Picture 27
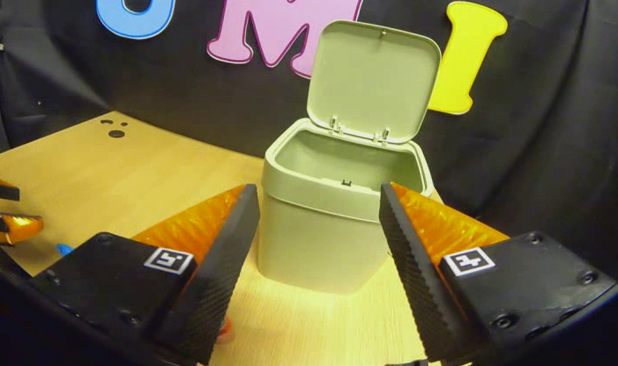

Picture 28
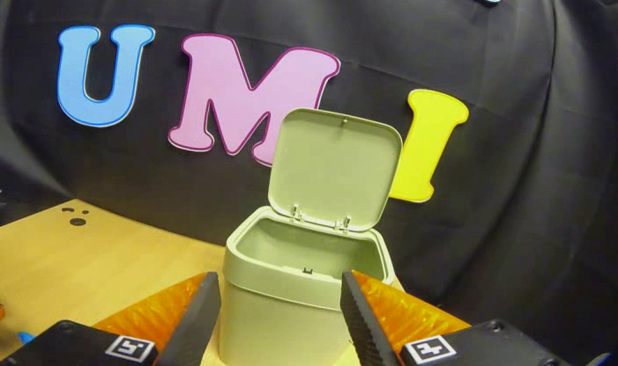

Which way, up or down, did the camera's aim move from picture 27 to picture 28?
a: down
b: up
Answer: b: up
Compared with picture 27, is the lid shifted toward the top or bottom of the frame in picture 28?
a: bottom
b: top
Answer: a: bottom
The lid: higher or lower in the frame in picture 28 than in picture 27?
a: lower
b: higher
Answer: a: lower
